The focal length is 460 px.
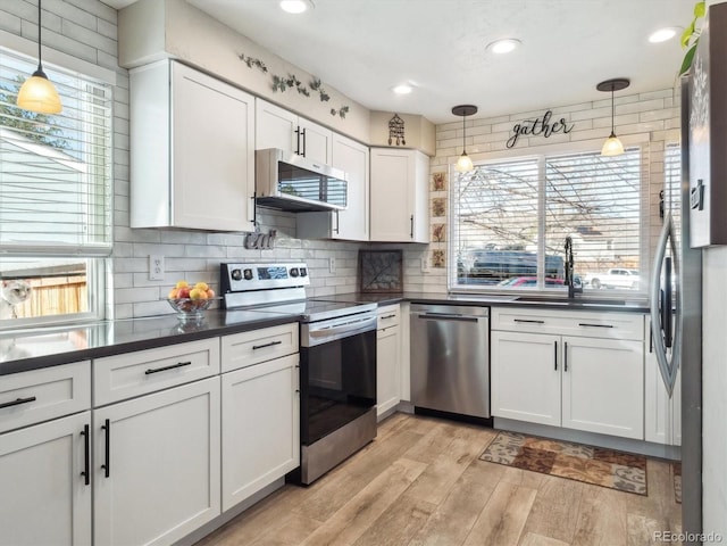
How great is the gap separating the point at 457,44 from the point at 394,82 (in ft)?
2.10

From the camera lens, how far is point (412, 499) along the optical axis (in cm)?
238

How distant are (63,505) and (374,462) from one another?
1.75m

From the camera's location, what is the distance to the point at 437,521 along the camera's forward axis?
219cm

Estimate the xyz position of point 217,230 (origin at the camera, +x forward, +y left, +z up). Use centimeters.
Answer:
(246, 78, 23)

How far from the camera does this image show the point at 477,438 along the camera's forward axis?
127 inches

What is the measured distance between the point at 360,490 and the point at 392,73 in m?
2.59

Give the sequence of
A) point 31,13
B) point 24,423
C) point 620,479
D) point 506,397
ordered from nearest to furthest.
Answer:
point 24,423 < point 31,13 < point 620,479 < point 506,397

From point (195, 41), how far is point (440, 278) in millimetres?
2760

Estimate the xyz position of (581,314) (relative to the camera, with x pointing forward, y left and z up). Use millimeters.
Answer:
(3064, -1453, -277)

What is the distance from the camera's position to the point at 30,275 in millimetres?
2004

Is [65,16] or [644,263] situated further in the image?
[644,263]

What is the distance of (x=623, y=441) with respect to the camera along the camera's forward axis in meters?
3.01

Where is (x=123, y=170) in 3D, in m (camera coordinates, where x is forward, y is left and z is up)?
(2.29, 1.20, 0.51)

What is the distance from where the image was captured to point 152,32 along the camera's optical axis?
2.15 metres

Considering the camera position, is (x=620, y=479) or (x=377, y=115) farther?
(x=377, y=115)

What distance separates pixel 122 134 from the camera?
7.50 ft

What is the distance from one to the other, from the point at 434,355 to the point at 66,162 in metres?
2.65

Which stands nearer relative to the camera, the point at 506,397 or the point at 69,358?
the point at 69,358

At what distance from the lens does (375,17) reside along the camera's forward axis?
2.39 meters

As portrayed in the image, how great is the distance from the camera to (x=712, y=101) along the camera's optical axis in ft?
3.41

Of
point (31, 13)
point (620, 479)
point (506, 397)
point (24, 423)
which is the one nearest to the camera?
point (24, 423)

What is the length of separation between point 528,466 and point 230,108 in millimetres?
2696
